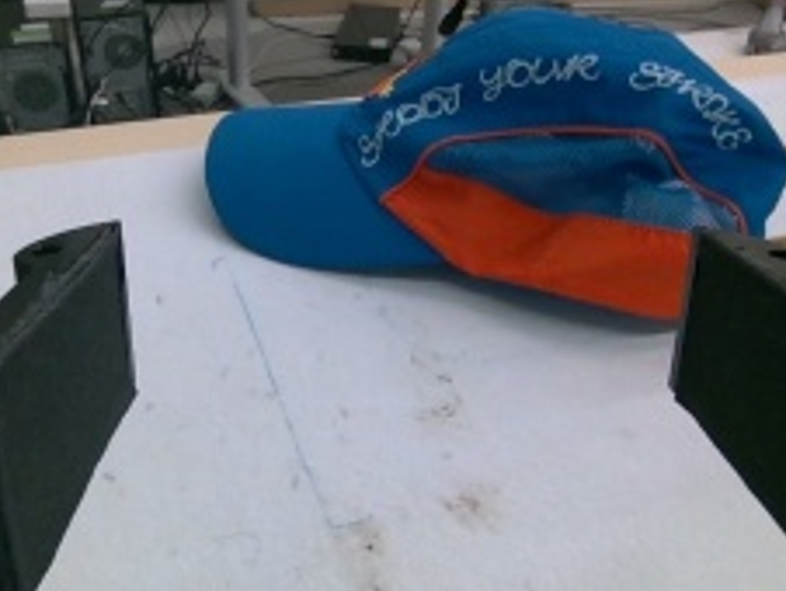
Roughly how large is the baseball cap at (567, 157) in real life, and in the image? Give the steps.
Physical size: about 24.8 cm
Edges: (251, 111), (781, 189)
Size in the image = sqrt((781 - 251)^2 + (189 - 111)^2) = 536 px
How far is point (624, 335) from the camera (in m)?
0.306
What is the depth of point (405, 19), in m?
2.500
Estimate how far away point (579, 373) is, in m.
0.287
